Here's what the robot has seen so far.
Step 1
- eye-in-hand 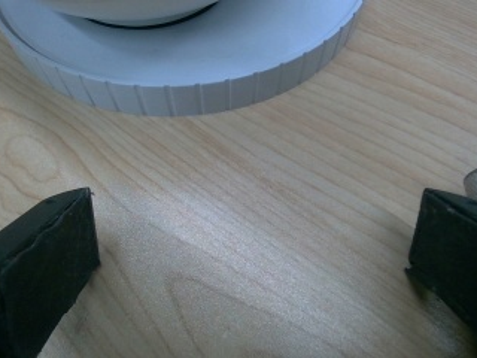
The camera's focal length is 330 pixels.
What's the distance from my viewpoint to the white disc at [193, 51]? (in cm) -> Roughly 11.8 cm
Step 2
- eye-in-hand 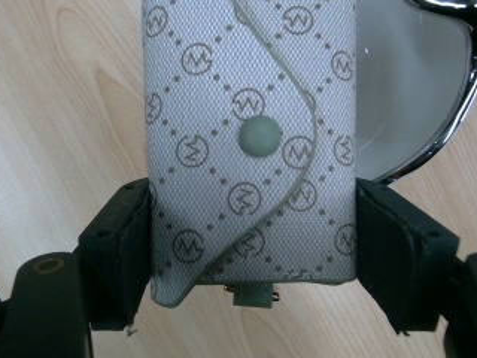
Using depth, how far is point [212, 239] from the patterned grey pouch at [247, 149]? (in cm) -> Roughly 2.2 cm
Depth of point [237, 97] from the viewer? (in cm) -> Roughly 7.5 cm
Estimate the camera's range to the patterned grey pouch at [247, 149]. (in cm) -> Roughly 7.5 cm
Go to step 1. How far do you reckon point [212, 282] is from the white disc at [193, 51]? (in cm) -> Roughly 8.1 cm
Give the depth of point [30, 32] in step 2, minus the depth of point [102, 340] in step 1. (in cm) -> 10.8 cm
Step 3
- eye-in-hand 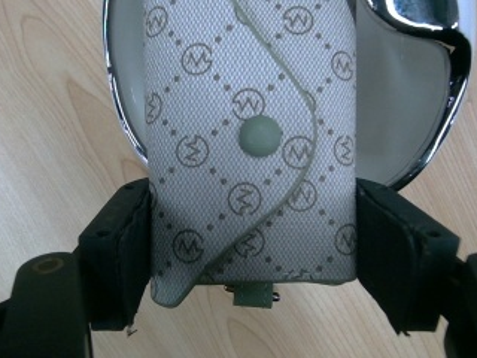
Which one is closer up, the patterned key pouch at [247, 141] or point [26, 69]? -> The patterned key pouch at [247, 141]
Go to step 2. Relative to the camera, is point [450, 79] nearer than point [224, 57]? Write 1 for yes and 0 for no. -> 0
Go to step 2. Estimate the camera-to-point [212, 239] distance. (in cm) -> Roughly 7.5 cm
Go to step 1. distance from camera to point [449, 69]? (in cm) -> Roughly 13.3 cm
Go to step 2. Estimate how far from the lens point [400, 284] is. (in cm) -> Roughly 7.1 cm
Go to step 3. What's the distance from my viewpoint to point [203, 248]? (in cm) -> Roughly 7.5 cm
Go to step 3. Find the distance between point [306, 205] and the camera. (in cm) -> Roughly 7.7 cm
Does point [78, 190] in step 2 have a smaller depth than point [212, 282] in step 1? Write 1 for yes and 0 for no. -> 0
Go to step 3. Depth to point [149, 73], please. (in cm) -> Roughly 7.8 cm
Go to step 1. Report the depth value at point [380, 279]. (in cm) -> Roughly 9.5 cm
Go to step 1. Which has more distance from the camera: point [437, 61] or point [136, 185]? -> Point [437, 61]
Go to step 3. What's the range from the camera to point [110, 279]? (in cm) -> Roughly 6.5 cm
